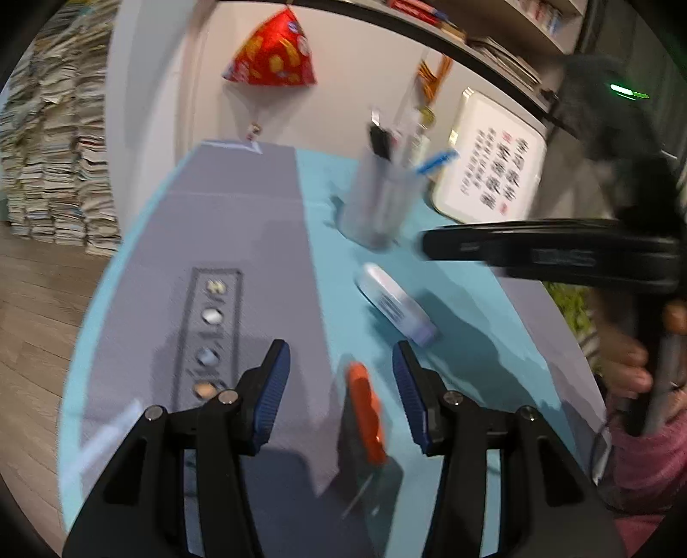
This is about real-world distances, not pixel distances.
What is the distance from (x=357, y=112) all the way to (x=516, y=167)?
40.0 cm

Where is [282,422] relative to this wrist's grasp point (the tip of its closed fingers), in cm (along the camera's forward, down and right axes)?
(0.2, 4.7, -3.6)

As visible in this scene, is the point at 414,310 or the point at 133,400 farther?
the point at 414,310

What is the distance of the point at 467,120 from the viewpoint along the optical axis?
345mm

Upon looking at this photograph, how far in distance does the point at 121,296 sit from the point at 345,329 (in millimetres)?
177

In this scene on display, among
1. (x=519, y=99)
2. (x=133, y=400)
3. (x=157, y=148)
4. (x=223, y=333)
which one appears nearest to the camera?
(x=133, y=400)

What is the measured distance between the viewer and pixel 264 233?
241 millimetres

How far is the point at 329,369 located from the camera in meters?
0.168

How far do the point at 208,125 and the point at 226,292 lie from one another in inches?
22.74

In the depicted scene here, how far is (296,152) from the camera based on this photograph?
1.334ft

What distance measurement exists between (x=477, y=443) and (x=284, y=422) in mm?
113

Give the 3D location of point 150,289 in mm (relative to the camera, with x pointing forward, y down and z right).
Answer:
(159, 7, -147)

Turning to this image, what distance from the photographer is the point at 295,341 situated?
0.175 m

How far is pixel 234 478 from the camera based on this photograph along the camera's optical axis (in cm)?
4.4

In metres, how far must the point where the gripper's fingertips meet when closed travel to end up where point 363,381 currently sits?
0.041

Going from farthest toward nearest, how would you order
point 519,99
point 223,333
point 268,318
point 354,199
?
1. point 519,99
2. point 354,199
3. point 268,318
4. point 223,333

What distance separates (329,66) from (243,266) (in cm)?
54.8

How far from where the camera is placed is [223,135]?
0.544m

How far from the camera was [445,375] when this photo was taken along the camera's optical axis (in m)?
0.190

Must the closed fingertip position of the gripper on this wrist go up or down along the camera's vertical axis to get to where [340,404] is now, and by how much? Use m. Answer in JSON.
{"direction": "down", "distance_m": 0.043}

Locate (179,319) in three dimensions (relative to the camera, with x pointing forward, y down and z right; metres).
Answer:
(0.154, 0.027, -0.114)

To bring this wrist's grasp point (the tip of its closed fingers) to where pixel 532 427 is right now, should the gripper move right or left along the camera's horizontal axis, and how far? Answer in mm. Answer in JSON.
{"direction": "right", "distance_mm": 55}

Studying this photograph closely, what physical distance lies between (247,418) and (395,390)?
126 millimetres

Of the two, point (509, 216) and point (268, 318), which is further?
point (509, 216)

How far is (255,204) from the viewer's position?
0.268 meters

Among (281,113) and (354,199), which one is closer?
(354,199)

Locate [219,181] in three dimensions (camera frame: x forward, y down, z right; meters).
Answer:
(0.280, -0.120, -0.154)
